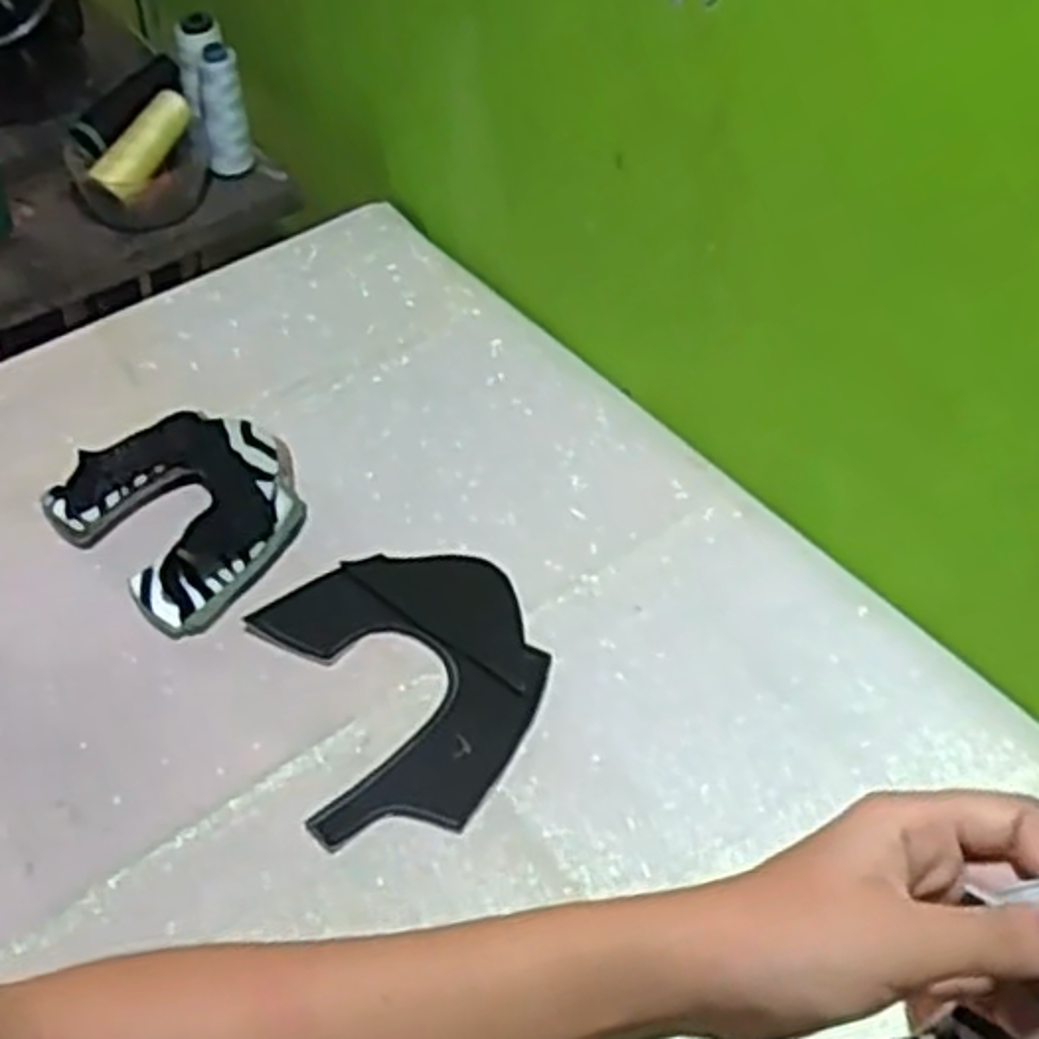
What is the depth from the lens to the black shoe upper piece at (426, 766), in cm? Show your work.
Edge pixels: (372, 556), (455, 832)
Physical span parallel to the image plane ≈ 17.3 cm
Apparent span = √((455 − 372)² + (832 − 556)²) = 288 px
Focal length ≈ 1220 px
Depth = focal length × physical span ÷ apparent span = 1220 × 17.3 ÷ 288 = 73.3 cm
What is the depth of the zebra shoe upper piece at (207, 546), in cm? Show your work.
Edge pixels: (286, 445), (134, 601)
Physical span parallel to the image plane ≈ 14.8 cm
Apparent span = √((286 − 134)² + (601 − 445)²) = 218 px
Depth = focal length × physical span ÷ apparent span = 1220 × 14.8 ÷ 218 = 82.8 cm
